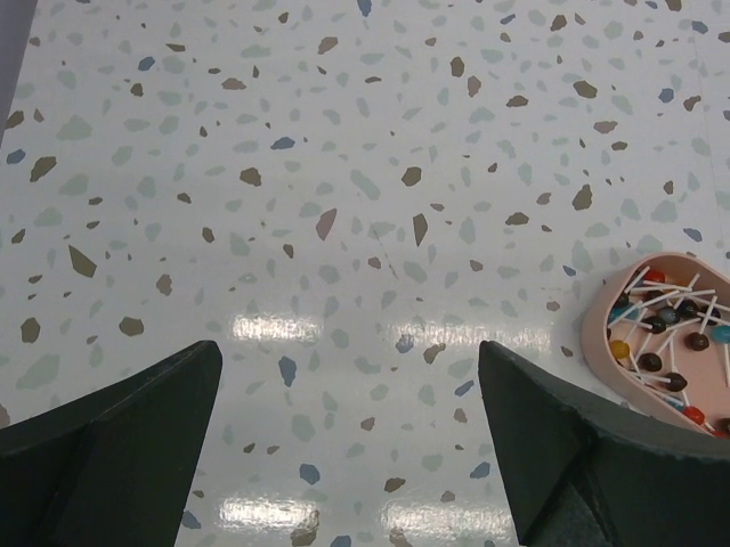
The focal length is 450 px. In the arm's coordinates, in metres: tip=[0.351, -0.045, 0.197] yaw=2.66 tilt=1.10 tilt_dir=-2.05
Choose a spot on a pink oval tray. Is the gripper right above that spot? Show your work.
Pink oval tray: at (703, 367)
Going straight down, the gripper lands at: (362, 374)
Offset right in the image ~ 0.251 m
Offset up in the image ~ 0.004 m
Image right, in the arm's axes = (cos(yaw), sin(yaw)) = (cos(2.66), sin(2.66)) = (-0.886, 0.463)
Image up, in the arm's axes = (-sin(yaw), cos(yaw)) = (-0.463, -0.886)
Move = offset right * image right + offset up * image up = 0.251 * (-0.886, 0.463) + 0.004 * (-0.463, -0.886) = (-0.224, 0.113) m
New position = tip + move = (0.351, -0.045) + (-0.224, 0.113) = (0.127, 0.068) m
Distance to move = sqrt((-0.224)**2 + 0.113**2) = 0.251 m
Lined up (within 0.02 m)? 0.251 >= 0.02, so no
